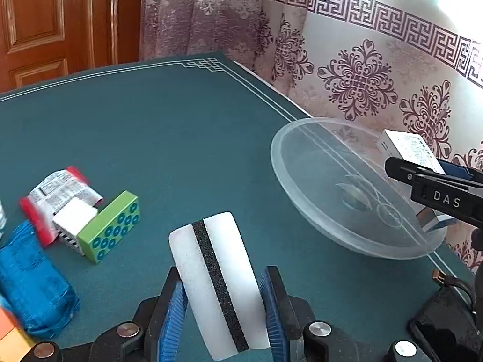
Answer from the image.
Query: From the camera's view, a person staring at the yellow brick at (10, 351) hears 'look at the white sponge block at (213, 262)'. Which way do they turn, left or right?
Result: right
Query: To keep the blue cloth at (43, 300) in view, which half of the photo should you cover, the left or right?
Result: right
